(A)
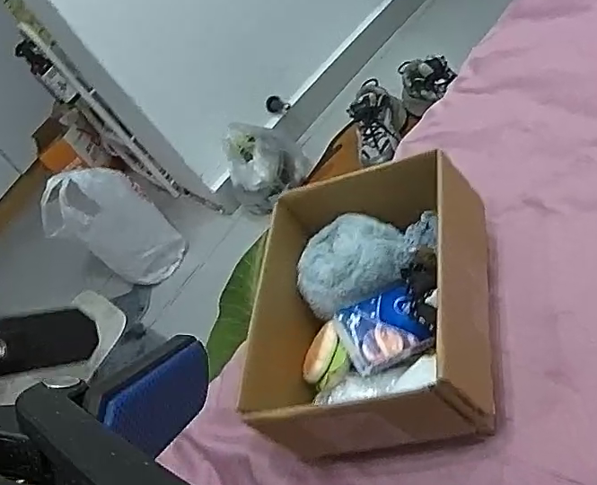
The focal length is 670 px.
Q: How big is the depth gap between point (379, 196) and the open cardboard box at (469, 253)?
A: Around 0.070m
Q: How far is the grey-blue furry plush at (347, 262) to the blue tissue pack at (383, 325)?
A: Around 0.055m
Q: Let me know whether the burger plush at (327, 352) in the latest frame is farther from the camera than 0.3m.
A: Yep
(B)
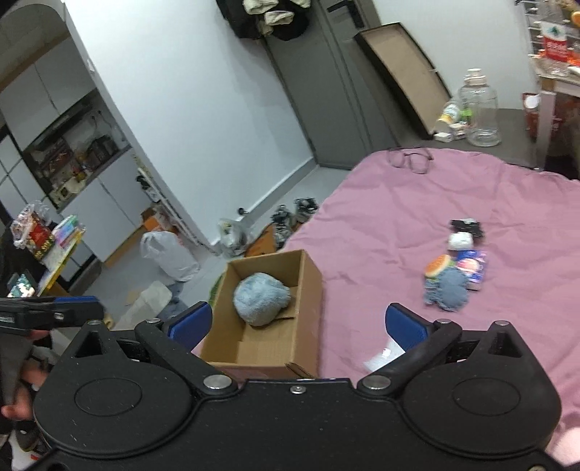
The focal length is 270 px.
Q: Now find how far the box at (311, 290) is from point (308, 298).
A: Around 0.023m
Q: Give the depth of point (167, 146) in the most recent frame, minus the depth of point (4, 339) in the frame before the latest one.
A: 0.985m
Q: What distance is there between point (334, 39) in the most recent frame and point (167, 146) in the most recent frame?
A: Around 0.967m
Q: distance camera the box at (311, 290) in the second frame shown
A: Around 0.420m
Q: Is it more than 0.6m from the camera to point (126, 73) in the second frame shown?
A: Yep
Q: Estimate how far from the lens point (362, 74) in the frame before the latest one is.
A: Around 1.712m
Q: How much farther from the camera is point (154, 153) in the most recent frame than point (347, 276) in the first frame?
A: 0.639m
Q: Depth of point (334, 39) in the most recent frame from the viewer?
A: Around 1.030m
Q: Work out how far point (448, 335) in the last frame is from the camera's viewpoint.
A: Around 0.079m
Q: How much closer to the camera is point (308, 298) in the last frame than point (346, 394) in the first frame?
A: 0.091m
